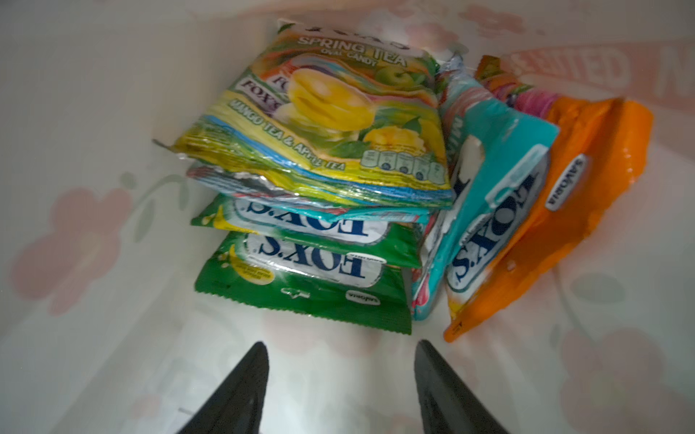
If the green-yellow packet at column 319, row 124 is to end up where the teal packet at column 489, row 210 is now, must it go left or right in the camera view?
Right

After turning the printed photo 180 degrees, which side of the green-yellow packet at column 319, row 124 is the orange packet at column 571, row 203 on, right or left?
Left

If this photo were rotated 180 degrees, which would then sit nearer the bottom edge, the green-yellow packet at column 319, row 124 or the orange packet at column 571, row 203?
The green-yellow packet

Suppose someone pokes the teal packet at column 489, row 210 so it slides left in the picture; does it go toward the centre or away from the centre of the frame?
Toward the centre

